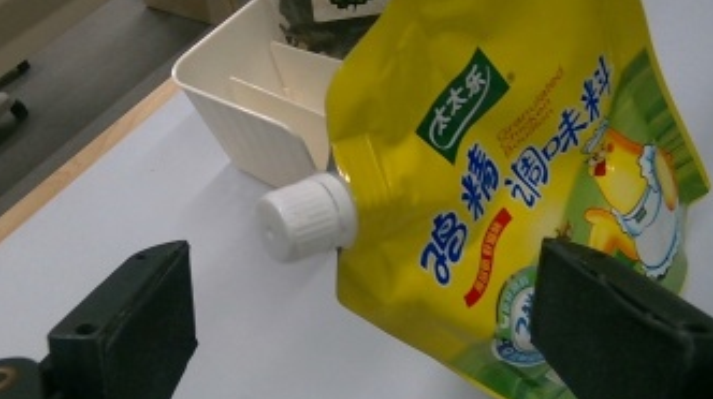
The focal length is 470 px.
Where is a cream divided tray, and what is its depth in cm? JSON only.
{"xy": [280, 138], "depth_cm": 26.5}
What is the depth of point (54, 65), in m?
1.812
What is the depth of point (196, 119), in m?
0.422
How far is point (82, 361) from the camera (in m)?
0.066
